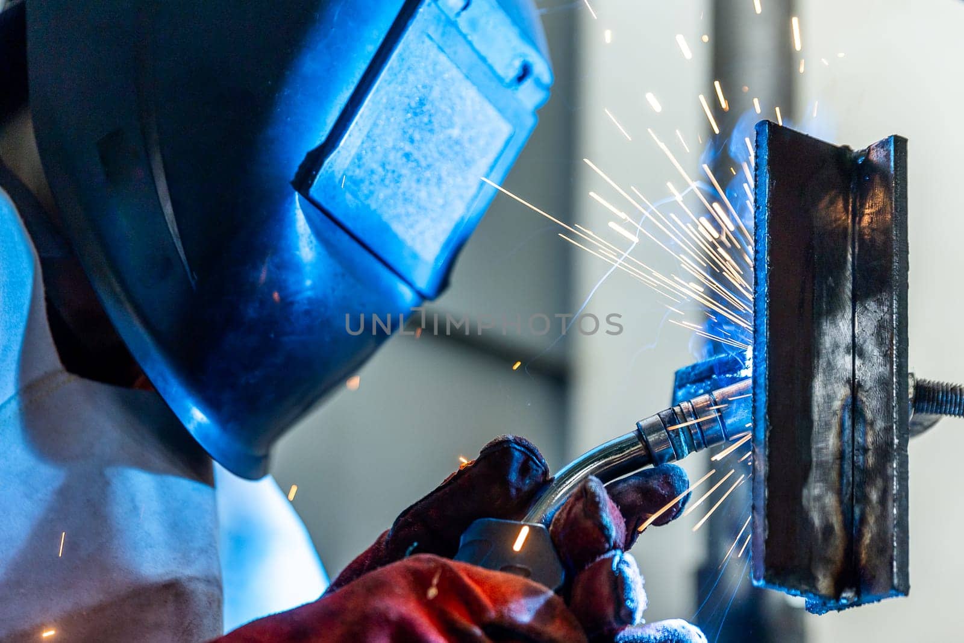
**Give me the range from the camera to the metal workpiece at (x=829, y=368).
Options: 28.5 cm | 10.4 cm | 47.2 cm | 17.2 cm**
47.2 cm

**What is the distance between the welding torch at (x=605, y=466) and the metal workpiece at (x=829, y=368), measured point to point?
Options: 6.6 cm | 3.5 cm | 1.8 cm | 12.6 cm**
12.6 cm

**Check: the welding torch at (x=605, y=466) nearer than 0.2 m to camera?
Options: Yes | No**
No

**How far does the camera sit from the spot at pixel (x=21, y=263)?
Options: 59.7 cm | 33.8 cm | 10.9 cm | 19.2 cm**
59.7 cm

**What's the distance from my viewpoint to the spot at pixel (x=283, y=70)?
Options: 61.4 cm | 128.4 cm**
61.4 cm

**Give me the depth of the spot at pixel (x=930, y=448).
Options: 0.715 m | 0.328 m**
0.715 m

